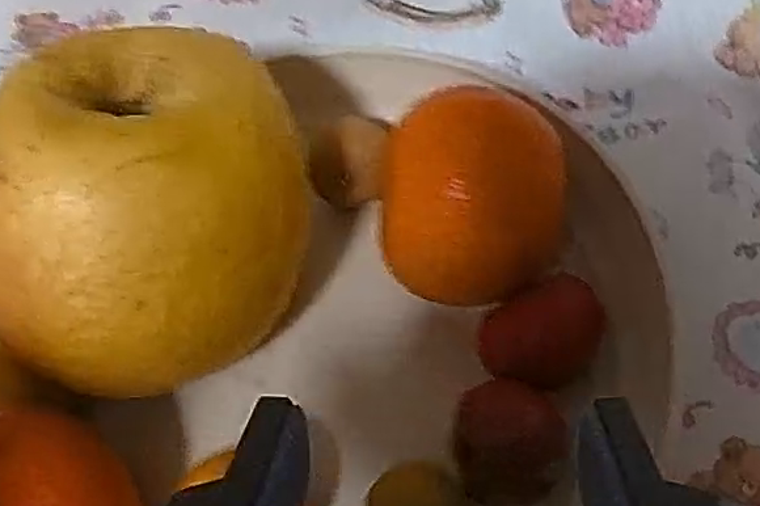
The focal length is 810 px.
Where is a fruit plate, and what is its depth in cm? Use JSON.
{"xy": [375, 365], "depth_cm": 19.2}
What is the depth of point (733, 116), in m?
0.23
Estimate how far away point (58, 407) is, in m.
0.19
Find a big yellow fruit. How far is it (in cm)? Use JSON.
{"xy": [134, 198], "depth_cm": 14.9}
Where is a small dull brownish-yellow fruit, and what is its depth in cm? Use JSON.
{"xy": [346, 157], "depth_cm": 21.2}
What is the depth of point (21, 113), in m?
0.15
